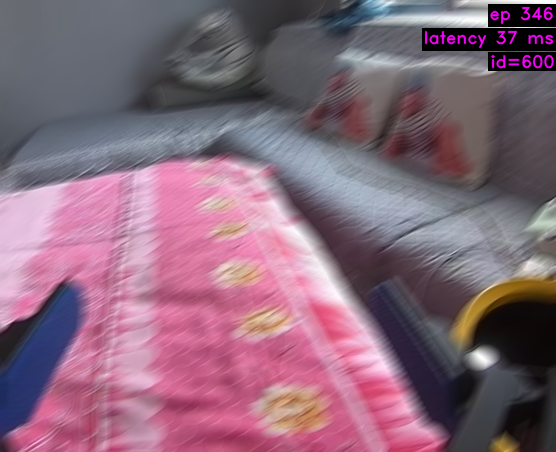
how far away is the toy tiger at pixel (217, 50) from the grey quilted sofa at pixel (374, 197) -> 166.1 centimetres
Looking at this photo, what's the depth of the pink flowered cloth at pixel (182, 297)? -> 34.4 centimetres
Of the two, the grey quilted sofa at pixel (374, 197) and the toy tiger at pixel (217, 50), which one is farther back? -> The toy tiger
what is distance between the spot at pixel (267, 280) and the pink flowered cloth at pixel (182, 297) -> 8.6 centimetres
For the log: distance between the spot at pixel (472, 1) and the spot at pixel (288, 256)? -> 171.3 centimetres
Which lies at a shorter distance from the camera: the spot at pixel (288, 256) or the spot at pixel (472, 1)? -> The spot at pixel (288, 256)
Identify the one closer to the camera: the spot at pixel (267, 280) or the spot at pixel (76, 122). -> The spot at pixel (267, 280)
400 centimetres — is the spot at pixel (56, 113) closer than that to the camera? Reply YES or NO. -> YES
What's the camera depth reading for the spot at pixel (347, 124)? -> 125.0 centimetres
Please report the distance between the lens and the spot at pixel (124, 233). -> 45.0 centimetres
